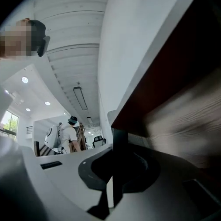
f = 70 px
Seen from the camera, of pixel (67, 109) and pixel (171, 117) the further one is pixel (67, 109).
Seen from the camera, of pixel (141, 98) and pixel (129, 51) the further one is pixel (129, 51).
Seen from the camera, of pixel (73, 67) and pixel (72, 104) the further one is pixel (72, 104).
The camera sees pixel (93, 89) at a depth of 2.18 metres.
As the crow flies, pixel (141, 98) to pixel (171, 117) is 0.12 metres.
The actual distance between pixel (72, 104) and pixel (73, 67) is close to 1.65 metres.
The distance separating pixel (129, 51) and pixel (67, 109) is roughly 2.91 metres.
